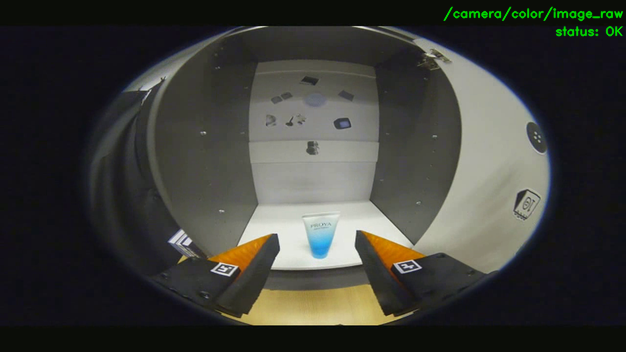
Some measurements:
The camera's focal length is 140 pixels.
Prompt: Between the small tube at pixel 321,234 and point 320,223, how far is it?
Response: ~1.0 inches

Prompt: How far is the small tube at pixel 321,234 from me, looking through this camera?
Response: ~9.3 inches

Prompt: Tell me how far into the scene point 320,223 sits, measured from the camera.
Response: ~9.3 inches

